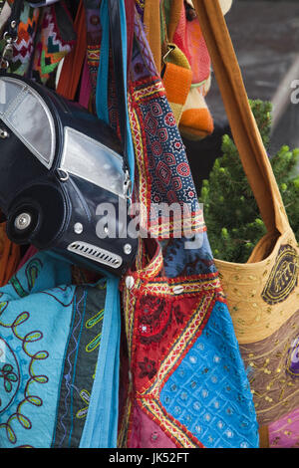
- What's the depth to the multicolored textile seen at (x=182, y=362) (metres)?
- The multicolored textile seen at (x=182, y=362) sits about 1.189 m away.
